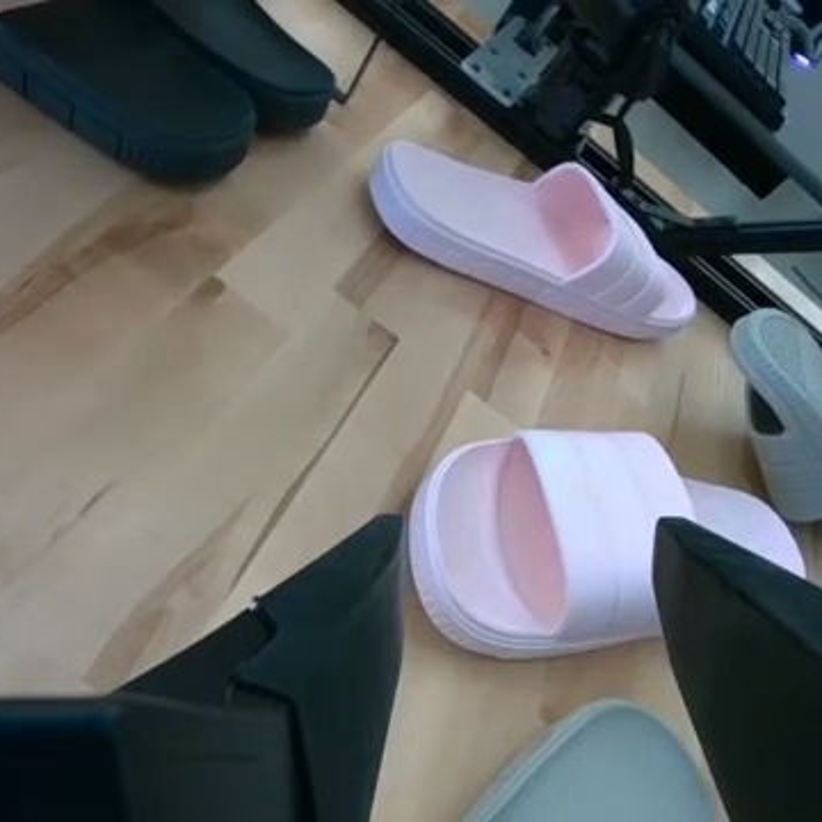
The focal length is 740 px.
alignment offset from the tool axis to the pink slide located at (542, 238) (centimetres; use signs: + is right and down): 3.8, -0.1
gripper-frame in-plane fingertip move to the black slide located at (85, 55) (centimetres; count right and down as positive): -18.4, -9.6
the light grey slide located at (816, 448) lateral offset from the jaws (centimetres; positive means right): 20.3
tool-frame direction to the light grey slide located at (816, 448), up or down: down
